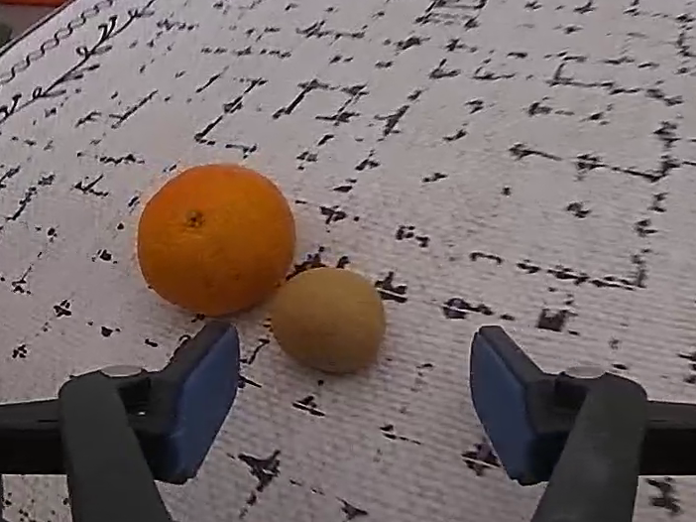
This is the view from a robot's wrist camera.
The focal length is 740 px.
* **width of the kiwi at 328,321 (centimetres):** 2.9
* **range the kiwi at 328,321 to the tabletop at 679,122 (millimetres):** 137
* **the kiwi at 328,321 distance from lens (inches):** 6.8
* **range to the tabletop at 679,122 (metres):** 0.229
